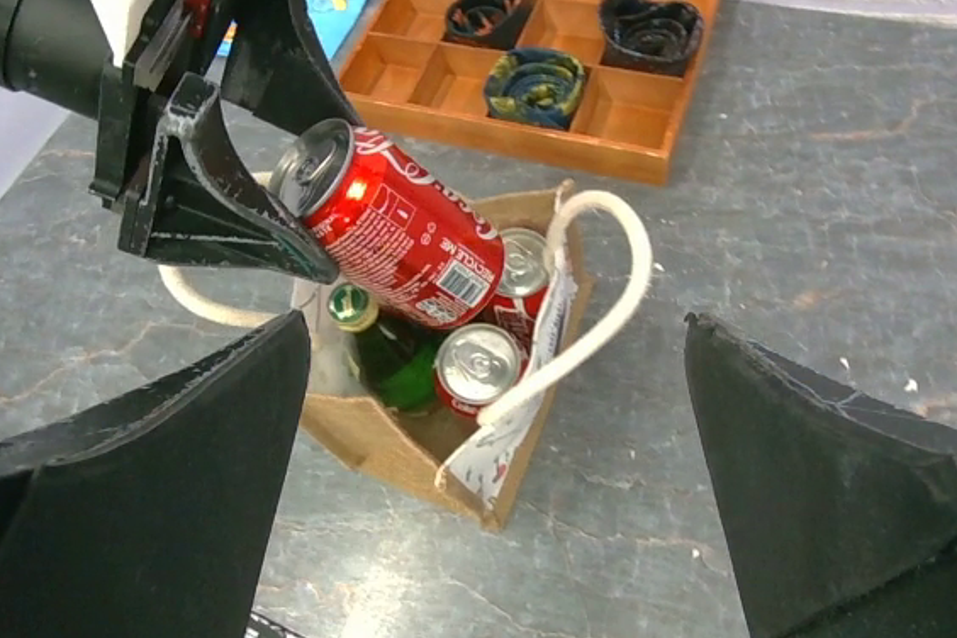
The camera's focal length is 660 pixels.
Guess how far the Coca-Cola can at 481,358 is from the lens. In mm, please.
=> Maybe 431 mm.
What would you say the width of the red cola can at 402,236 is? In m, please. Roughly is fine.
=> I'd estimate 0.06 m.
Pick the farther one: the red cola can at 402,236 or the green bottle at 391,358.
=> It would be the green bottle.
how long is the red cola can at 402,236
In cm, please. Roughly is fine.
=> About 12 cm, I think.
